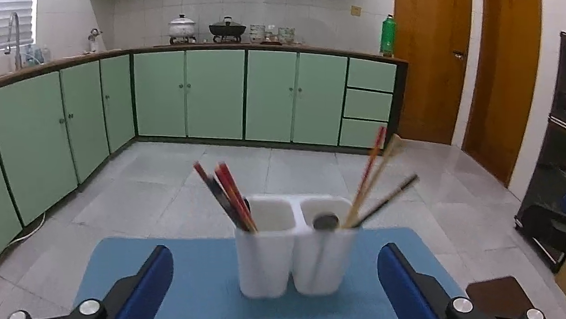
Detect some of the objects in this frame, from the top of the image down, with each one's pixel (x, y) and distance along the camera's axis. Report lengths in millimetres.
white pot: [182, 26], 2006 mm
green bottle: [387, 35], 1902 mm
wooden chopstick: [225, 179], 243 mm
black utensil: [328, 221], 305 mm

